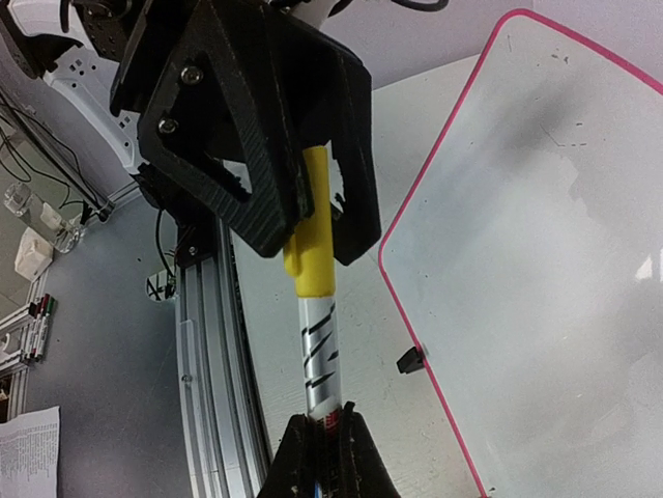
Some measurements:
Seen from the camera, the spot at pixel <435, 476> lies at a depth of 28.0 centimeters.
Of the spot at pixel <560, 137> and the spot at pixel <234, 387>, the one nearer the lens is the spot at pixel <560, 137>.
The spot at pixel <397, 108> lies at roughly 59.8 centimeters from the camera.
The image puts the spot at pixel <608, 321> at a depth of 16.3 centimeters.
